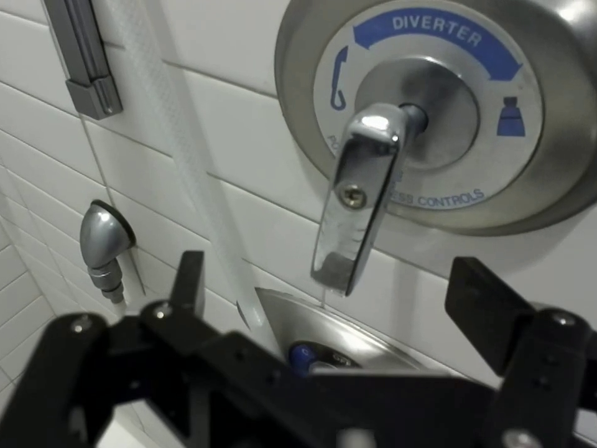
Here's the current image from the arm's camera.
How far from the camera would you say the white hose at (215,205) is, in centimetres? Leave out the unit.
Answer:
32
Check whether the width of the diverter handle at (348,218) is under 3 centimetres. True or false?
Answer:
True.
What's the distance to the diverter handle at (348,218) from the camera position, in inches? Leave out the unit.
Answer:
6
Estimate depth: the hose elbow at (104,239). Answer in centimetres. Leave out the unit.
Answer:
46
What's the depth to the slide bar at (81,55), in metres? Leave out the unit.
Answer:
0.29
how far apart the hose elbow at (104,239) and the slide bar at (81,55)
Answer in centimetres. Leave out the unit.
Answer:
21
